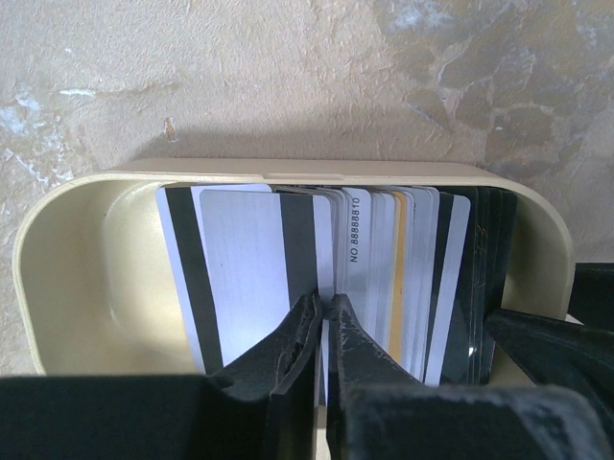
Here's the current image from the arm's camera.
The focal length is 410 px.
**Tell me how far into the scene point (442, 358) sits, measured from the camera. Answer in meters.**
Close to 0.164 meters.

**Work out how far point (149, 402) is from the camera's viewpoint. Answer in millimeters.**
About 33 millimeters.

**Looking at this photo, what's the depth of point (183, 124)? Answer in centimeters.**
The camera is 16.8 centimeters from point (183, 124).

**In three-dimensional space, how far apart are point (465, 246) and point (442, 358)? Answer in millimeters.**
49 millimeters or so.

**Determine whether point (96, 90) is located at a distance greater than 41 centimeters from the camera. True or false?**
False.

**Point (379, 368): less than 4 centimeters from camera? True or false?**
False.

